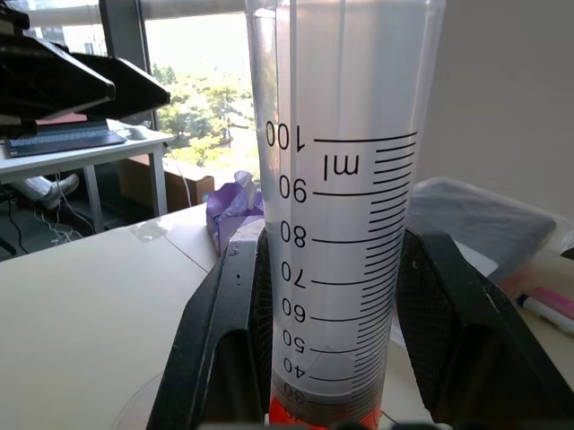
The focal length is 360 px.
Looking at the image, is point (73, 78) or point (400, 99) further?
point (73, 78)

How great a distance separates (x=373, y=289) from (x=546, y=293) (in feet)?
1.466

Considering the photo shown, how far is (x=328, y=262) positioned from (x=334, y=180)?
0.018m

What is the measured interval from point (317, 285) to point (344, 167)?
0.027m

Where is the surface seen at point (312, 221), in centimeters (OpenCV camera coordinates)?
(0.6, 0.2, 7.0)

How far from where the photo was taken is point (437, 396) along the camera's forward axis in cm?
6.8

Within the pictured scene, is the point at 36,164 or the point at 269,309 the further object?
the point at 36,164

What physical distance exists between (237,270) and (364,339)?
0.035m

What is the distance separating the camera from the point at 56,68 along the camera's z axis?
0.143 metres

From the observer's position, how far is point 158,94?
0.656 ft

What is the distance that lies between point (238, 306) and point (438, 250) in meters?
0.042

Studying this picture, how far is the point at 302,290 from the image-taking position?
0.254 feet

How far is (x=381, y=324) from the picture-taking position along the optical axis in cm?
8.4

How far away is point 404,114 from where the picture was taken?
63mm

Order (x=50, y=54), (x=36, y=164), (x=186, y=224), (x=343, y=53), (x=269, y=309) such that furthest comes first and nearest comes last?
(x=36, y=164) > (x=186, y=224) > (x=50, y=54) > (x=269, y=309) > (x=343, y=53)

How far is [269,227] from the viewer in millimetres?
80

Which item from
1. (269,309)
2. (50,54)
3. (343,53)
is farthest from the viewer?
(50,54)

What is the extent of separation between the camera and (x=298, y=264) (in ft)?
0.248

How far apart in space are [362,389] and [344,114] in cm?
6.8

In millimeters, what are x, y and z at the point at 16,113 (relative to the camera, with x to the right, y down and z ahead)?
(-111, -42, 147)

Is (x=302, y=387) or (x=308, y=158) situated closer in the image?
(x=308, y=158)

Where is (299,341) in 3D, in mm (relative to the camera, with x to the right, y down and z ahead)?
(4, 30, 84)

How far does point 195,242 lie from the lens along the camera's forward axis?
548 mm
